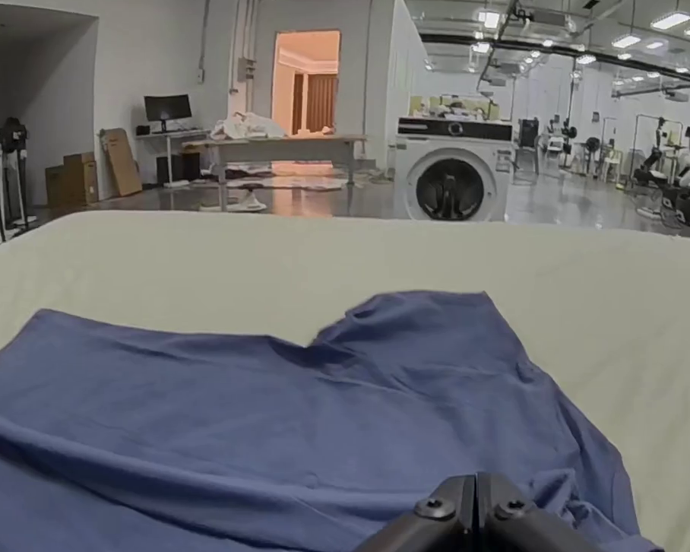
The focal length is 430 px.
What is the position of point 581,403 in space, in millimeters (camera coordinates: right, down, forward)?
(205, 116, 331)

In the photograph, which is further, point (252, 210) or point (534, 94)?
point (534, 94)

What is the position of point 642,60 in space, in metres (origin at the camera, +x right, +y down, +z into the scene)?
(5.440, -4.417, 6.323)

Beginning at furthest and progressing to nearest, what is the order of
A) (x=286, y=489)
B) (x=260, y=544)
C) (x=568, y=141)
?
(x=568, y=141), (x=286, y=489), (x=260, y=544)

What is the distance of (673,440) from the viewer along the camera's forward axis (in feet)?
0.867

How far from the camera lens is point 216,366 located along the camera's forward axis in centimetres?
43.3

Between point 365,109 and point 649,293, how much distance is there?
263.87 inches

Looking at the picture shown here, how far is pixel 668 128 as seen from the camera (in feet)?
20.028

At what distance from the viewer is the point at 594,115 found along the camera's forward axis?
22.050 ft

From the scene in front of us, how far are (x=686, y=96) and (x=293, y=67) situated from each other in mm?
7467

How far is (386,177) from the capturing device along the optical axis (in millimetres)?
6377

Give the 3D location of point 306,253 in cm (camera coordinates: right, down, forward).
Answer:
(-7.0, -4.0, 78.1)

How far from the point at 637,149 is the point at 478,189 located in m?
6.532

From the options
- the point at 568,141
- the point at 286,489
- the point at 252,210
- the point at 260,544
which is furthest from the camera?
the point at 568,141

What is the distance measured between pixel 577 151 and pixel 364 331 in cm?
800.4

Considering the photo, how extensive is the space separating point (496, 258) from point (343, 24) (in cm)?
689.4

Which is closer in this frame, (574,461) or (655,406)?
(574,461)

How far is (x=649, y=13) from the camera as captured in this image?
20.137ft

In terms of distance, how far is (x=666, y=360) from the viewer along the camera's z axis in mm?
372

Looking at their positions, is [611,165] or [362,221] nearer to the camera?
[362,221]

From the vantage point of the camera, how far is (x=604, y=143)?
6.617m

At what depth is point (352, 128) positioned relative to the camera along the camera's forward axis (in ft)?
22.401

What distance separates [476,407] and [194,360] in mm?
291
